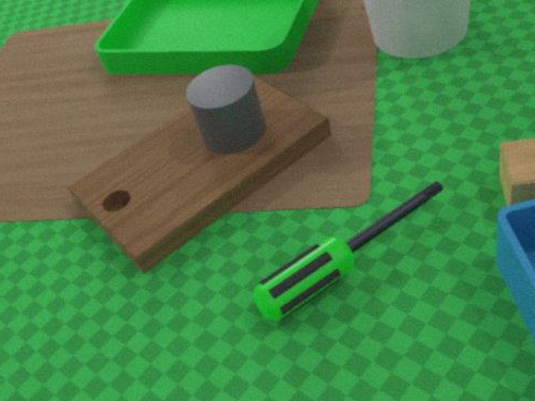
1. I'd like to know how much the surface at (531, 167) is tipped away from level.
0 degrees.
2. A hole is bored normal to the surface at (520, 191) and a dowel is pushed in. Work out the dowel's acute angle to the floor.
0 degrees.
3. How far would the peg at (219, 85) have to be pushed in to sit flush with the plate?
0.031 m.
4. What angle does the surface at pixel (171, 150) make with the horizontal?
0 degrees.
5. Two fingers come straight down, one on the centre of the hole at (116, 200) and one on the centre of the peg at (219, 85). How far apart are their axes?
0.073 m.
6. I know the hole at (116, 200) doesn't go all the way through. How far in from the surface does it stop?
0.009 m.
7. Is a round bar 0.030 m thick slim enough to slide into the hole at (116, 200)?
Nope.
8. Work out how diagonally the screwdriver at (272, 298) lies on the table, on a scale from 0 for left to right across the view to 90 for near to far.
34 degrees.
